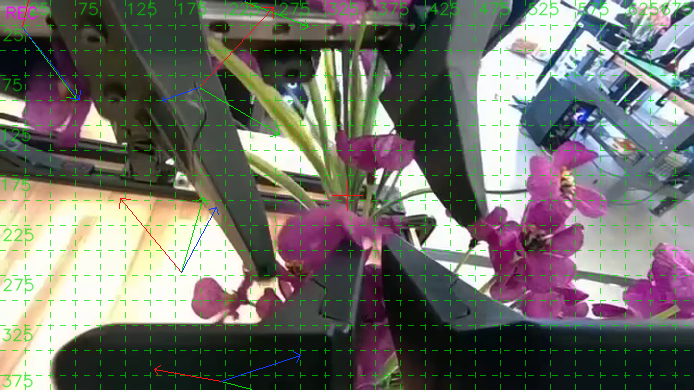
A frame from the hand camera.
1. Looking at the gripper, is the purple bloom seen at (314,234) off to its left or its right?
To line up with the purple bloom seen at (314,234), the gripper must shift left.
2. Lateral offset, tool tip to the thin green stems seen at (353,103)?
The off-center distance of the thin green stems seen at (353,103) from the gripper centerline is 0.7 centimeters to the left.
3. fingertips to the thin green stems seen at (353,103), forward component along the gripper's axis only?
The forward distance from the fingertips along the gripper's pointing direction to the thin green stems seen at (353,103) is 5.2 centimeters.
